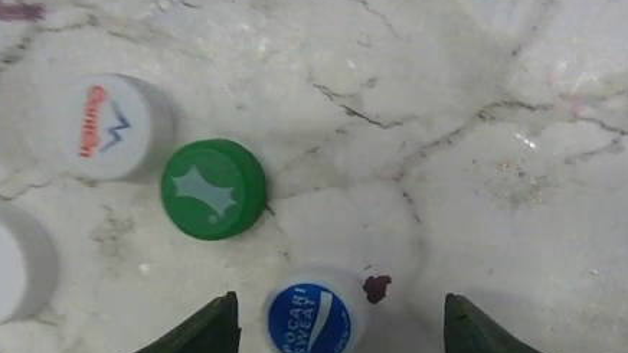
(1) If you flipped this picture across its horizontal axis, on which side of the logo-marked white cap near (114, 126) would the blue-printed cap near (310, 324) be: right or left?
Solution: right
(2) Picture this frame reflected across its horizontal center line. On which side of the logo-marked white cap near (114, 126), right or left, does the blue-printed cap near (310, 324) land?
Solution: right
